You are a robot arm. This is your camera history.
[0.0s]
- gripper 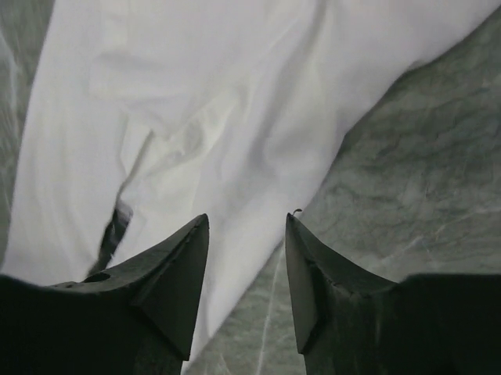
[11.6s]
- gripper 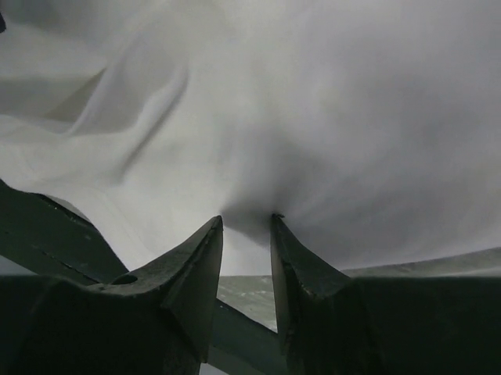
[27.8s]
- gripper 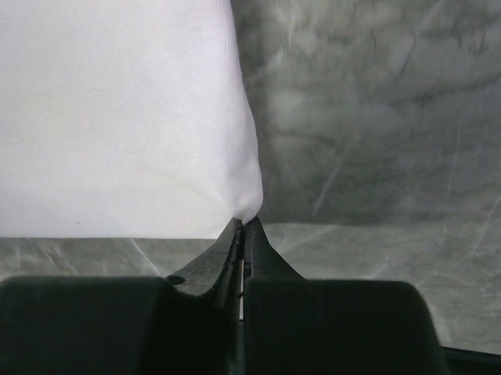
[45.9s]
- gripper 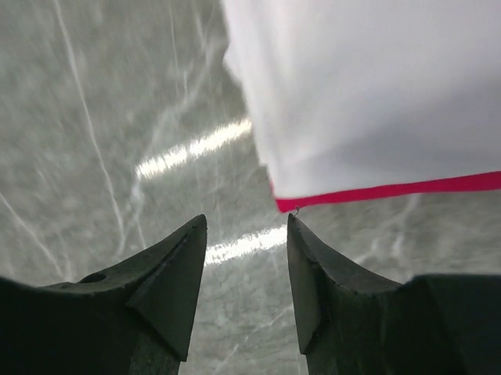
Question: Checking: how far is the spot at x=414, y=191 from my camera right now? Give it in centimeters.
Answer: 19.7

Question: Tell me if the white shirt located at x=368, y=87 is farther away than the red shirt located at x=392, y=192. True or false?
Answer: false

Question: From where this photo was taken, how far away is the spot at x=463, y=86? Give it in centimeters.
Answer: 15.2

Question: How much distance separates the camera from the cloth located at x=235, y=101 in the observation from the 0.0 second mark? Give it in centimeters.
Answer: 19.3

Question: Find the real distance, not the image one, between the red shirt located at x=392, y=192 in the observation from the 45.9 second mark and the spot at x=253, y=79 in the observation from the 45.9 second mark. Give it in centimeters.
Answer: 11.4

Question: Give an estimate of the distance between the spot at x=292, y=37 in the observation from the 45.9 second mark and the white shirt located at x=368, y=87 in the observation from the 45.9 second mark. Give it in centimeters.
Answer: 4.8

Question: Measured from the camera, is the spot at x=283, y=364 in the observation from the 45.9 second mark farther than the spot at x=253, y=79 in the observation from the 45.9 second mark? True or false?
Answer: true

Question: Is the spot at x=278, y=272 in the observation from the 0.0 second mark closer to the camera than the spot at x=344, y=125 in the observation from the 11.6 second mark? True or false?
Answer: false

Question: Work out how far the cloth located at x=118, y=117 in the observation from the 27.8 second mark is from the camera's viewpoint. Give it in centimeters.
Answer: 12.0

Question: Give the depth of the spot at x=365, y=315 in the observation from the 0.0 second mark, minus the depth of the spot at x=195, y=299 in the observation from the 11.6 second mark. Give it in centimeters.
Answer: -3.6

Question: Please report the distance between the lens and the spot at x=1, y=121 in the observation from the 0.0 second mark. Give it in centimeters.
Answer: 27.7

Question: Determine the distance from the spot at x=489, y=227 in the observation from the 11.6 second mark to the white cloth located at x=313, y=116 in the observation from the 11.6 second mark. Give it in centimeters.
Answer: 7.9

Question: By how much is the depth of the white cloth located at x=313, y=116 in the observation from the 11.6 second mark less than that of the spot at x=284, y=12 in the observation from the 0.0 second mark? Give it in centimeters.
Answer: 6.6

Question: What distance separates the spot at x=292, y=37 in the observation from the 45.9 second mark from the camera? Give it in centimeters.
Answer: 16.4

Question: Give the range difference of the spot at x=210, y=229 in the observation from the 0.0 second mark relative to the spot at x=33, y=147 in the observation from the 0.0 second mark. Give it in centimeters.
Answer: -3.8

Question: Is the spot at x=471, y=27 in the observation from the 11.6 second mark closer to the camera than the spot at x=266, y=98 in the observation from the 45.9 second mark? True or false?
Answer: true

